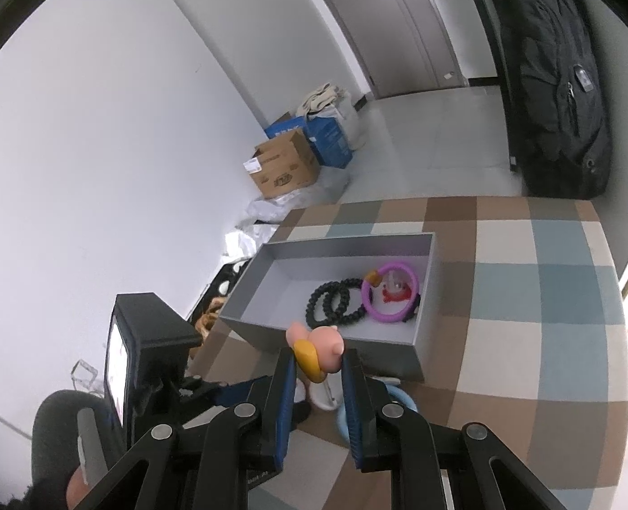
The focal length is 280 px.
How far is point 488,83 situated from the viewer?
1.602 metres

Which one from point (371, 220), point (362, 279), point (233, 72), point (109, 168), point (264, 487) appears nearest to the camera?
point (264, 487)

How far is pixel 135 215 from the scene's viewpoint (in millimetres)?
876

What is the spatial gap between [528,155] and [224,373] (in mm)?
578

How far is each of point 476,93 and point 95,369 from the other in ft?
9.057

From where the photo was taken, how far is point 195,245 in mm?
1084

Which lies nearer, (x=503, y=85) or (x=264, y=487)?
(x=264, y=487)

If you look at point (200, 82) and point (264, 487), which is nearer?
point (264, 487)

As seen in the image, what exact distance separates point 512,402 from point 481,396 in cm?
2.5

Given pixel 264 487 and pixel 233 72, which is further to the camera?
pixel 233 72

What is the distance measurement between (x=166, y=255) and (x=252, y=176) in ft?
1.667

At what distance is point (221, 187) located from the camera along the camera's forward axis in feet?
3.815

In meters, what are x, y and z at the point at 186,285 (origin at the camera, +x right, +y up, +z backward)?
(-0.525, -0.117, -1.054)

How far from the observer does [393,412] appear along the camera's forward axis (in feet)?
0.238

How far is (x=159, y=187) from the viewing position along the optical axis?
0.943 m

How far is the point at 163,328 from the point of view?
11.5 cm

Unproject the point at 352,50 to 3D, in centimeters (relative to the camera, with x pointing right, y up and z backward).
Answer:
(31.7, 180.4, -192.4)

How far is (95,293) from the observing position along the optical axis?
0.758 m

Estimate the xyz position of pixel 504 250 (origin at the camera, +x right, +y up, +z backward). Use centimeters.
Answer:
(18.4, 0.9, -22.3)

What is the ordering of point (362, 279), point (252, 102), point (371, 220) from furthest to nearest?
1. point (252, 102)
2. point (371, 220)
3. point (362, 279)

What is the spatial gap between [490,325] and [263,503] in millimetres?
233

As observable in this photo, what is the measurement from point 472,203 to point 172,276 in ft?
3.441

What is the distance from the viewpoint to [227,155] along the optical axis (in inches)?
46.23
